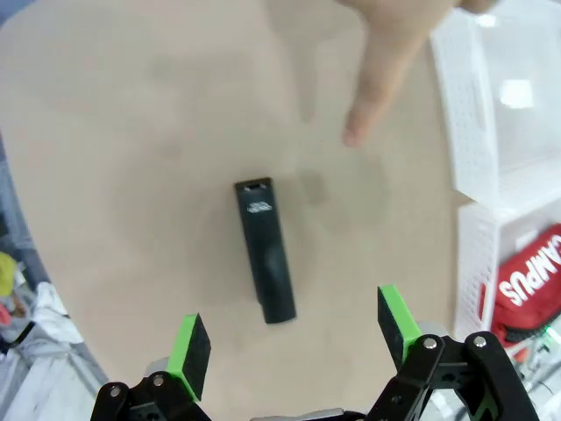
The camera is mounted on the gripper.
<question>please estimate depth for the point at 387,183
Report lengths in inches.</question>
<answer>11.6 in, roughly.</answer>
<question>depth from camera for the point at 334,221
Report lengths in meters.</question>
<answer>I'd estimate 0.295 m.</answer>
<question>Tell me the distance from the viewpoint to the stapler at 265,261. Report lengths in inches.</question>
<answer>It's 9.6 in away.</answer>
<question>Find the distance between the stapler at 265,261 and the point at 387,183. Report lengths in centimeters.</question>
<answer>14.2 cm or so.</answer>
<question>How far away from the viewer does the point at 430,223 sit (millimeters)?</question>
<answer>317 mm from the camera.</answer>
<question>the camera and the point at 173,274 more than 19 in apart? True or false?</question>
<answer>false</answer>
